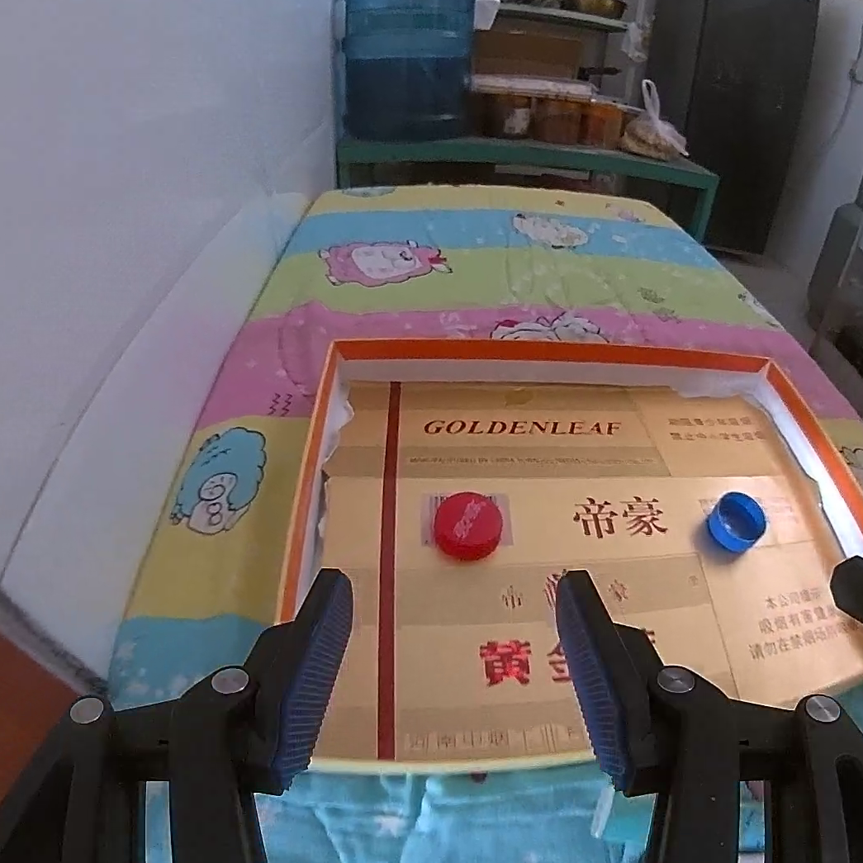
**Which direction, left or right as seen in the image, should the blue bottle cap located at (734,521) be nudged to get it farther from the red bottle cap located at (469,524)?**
right

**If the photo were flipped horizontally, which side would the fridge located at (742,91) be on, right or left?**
left

